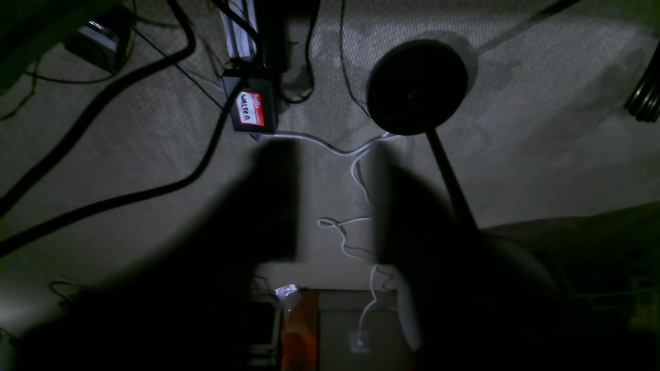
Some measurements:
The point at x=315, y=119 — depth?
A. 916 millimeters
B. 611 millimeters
B

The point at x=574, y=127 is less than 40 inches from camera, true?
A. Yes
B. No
A

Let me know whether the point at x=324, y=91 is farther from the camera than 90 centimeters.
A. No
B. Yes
A

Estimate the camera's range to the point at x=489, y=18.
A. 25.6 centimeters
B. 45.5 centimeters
B

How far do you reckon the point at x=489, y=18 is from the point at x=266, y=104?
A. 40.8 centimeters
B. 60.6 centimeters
A

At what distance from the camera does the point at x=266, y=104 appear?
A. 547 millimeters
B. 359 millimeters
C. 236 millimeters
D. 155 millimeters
A

